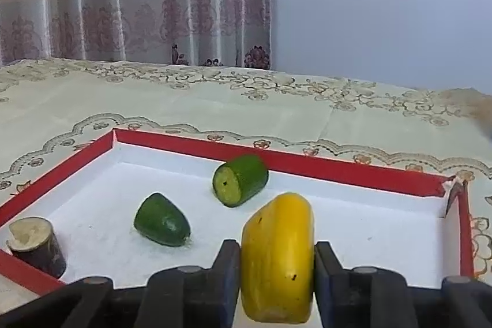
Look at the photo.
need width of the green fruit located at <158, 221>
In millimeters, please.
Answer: 40 millimeters.
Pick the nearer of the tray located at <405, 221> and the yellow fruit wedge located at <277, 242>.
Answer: The yellow fruit wedge.
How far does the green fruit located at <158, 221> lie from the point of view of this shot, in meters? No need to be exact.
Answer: 0.28 meters.
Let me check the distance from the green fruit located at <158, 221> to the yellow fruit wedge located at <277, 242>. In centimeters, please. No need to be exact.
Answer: 18 centimeters.
